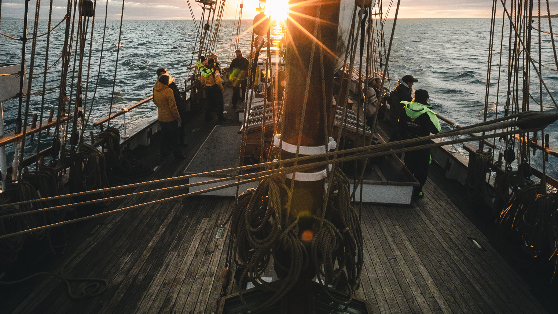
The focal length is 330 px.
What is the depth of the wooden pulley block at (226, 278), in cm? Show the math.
Endpoints: (227, 267), (223, 287)
Actual span: about 15.7 cm
Apparent span = sqrt((227 - 223)^2 + (287 - 267)^2) = 20 px
Distance from the camera = focal length * actual span / apparent span = 330 * 15.7 / 20 = 259.1 cm
